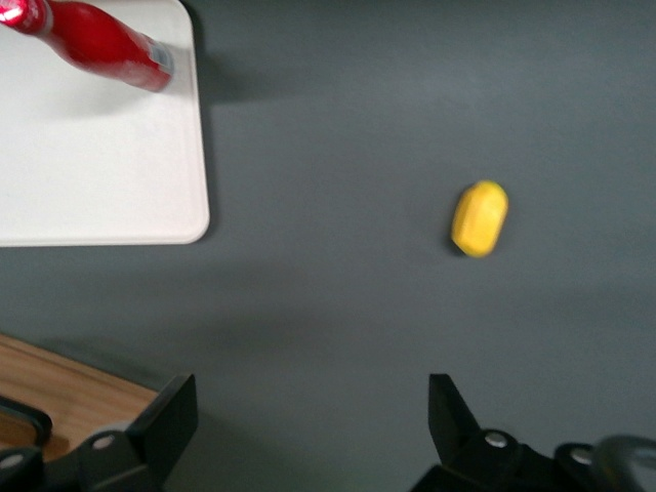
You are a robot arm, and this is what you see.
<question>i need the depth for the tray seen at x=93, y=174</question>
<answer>around 45.4 centimetres</answer>
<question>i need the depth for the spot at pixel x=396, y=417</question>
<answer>around 52.3 centimetres</answer>
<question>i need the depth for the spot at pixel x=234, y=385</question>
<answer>around 51.6 centimetres</answer>
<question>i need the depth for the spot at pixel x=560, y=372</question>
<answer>around 50.4 centimetres</answer>
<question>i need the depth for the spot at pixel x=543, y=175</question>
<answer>around 44.8 centimetres</answer>
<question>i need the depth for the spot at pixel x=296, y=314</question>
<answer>around 49.1 centimetres</answer>
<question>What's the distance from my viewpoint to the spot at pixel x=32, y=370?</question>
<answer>around 47.2 centimetres</answer>
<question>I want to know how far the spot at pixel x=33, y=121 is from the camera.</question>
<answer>around 44.2 centimetres</answer>
